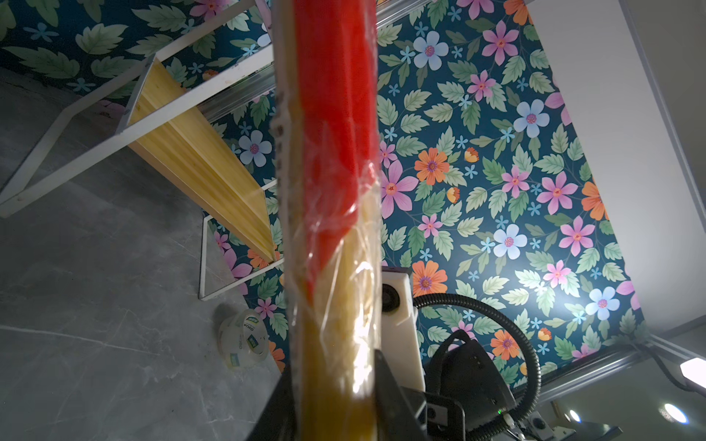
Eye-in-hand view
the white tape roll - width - 102 mm
